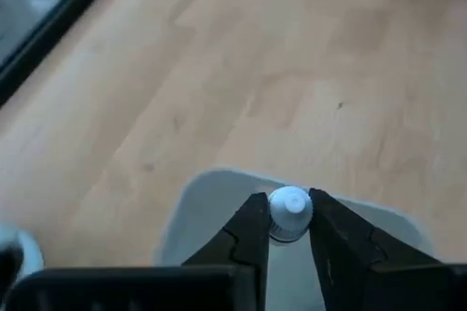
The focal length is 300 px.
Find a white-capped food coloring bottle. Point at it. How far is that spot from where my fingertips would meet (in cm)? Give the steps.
Where the fingertips would meet: pixel (285, 200), depth ≈ 11.0 cm
White-capped food coloring bottle: pixel (288, 212), depth ≈ 9.2 cm
Forward = object depth - fingertip depth = 9.2 - 11.0 = -1.8 cm
Right of the fingertips ≈ 0.0 cm
Down from the fingertips ≈ 0.1 cm
Total distance = √(forward² + right² + down²) = √((-1.8)² + 0.0² + 0.1²) = 1.8 cm
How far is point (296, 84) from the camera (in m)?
0.29
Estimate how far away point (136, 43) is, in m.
0.34
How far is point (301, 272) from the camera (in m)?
0.21
